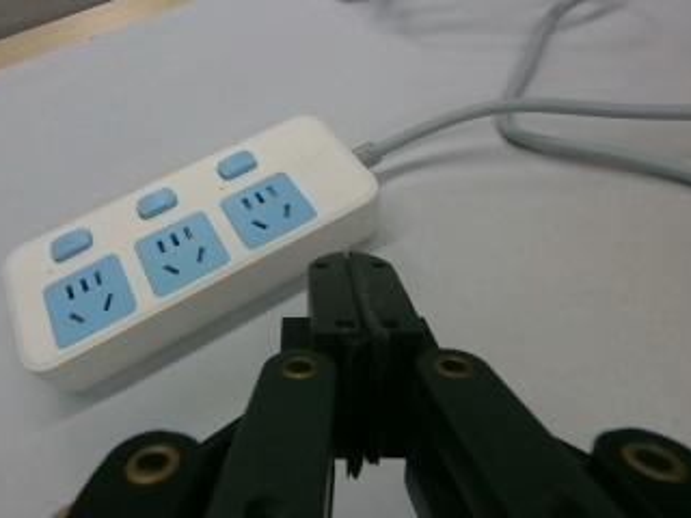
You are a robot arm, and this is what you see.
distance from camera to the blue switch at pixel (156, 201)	210 millimeters
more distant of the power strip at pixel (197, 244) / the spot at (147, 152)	the spot at (147, 152)
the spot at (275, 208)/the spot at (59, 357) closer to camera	the spot at (59, 357)
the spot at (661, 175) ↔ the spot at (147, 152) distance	283 millimeters
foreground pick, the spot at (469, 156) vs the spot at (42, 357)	the spot at (42, 357)
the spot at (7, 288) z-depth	192 millimeters
